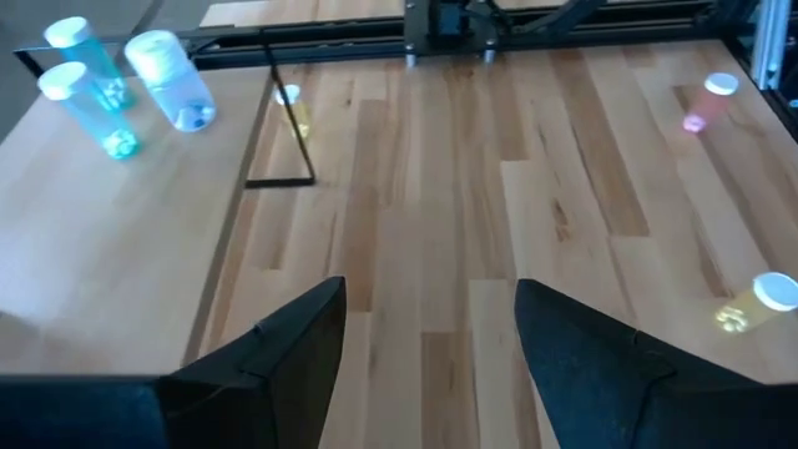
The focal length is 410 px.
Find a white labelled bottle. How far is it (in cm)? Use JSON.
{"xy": [162, 64], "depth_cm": 25.5}
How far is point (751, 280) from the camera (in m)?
0.351
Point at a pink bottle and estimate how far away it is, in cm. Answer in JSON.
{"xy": [721, 85], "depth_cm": 40.4}
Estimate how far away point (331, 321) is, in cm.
8.7
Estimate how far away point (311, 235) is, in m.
0.416
